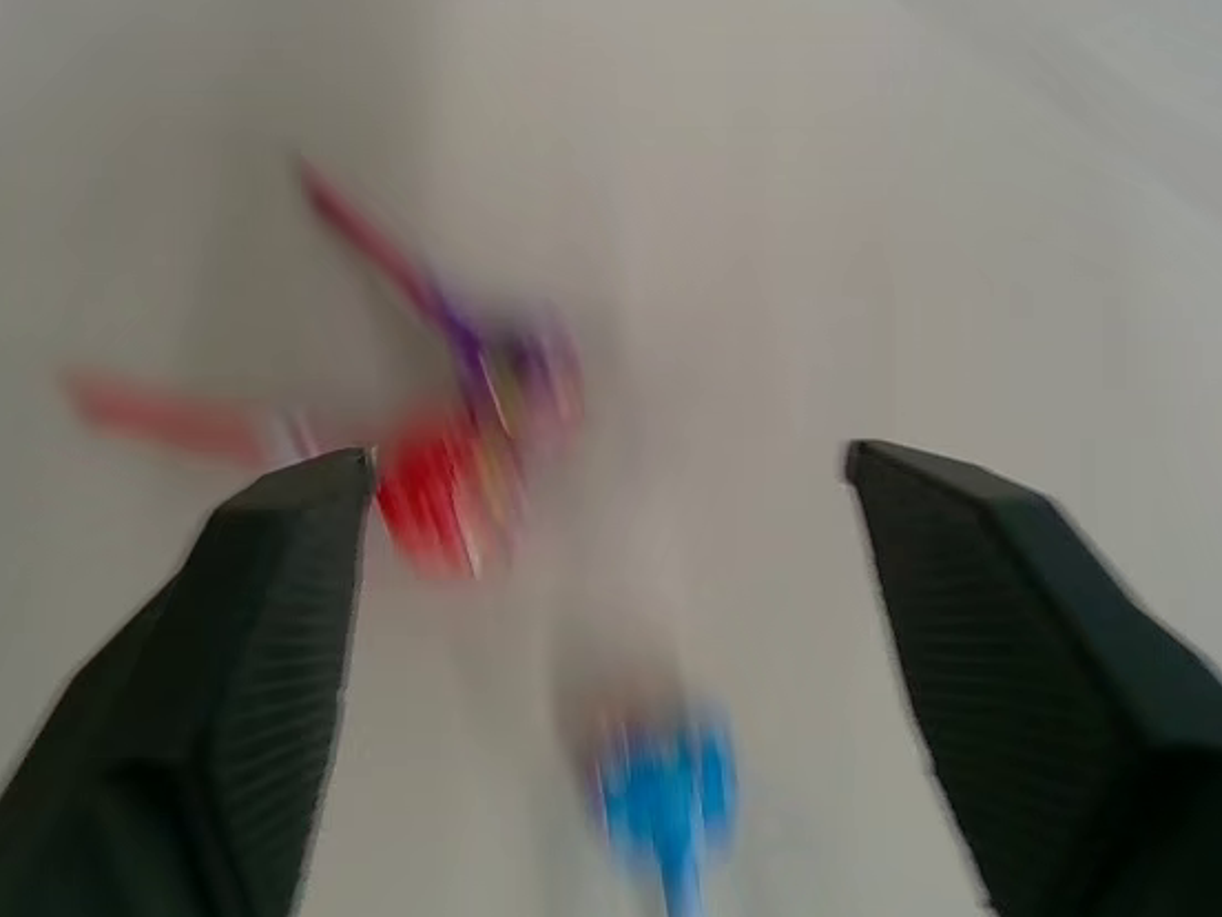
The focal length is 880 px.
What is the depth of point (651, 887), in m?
0.140
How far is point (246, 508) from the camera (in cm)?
7.8
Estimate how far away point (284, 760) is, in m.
0.070
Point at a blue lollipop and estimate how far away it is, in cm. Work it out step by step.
Location: (663, 798)
Edge pixels: (601, 821), (733, 821)
Size in pixels = 733 − 601 = 132 px
True size ≈ 2.2 cm
Distance from the camera = focal length × true size ÷ size in pixels = 880 × 2.2 ÷ 132 = 14.7 cm
